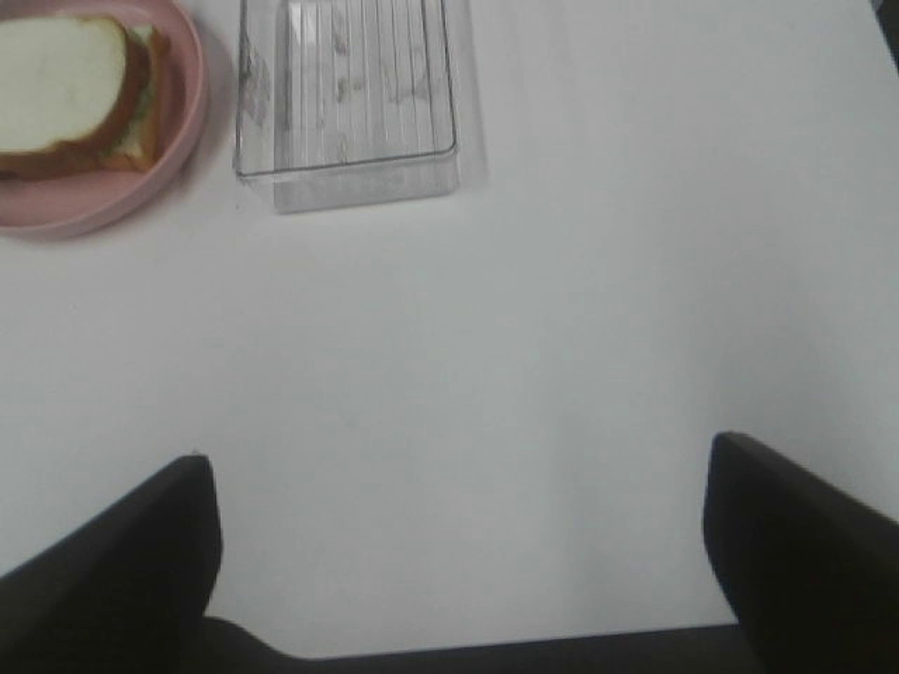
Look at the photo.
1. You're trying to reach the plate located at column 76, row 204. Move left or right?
left
